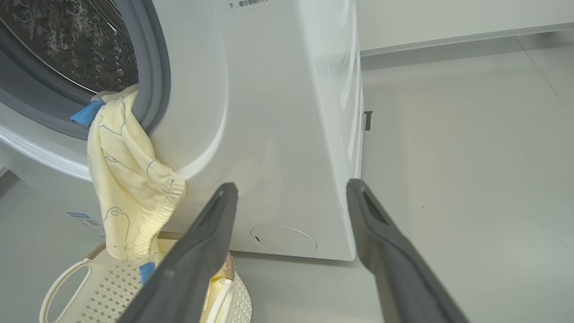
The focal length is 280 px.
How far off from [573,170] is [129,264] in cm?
81.1

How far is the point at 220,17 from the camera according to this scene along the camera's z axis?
194 millimetres

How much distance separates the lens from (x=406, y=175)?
55.1cm

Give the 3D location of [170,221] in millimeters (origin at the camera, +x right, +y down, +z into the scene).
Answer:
(-196, 100, 467)

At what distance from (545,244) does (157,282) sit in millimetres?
542

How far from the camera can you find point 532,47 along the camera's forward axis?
0.693m

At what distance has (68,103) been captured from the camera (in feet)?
1.282

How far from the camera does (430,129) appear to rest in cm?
61.3

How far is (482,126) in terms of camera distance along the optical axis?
1.894 feet

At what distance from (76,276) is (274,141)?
1.615 ft

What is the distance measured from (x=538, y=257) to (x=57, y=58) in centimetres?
79.8

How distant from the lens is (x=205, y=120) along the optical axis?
0.299 meters

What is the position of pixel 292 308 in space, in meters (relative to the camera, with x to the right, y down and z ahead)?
(0.009, 0.231, 0.437)

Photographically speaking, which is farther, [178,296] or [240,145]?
[240,145]

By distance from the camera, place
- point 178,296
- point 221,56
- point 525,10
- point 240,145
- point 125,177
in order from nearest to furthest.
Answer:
point 178,296
point 221,56
point 240,145
point 125,177
point 525,10

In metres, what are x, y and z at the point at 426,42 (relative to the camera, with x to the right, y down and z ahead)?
(0.377, -0.322, 0.718)

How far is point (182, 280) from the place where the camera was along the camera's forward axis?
0.068m

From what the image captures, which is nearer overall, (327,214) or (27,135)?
(327,214)

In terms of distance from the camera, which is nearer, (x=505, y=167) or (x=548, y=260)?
(x=548, y=260)

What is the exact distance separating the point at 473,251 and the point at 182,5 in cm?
50.3

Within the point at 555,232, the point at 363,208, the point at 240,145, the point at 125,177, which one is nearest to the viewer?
the point at 363,208

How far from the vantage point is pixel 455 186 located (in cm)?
50.4

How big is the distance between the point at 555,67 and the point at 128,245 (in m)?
0.965
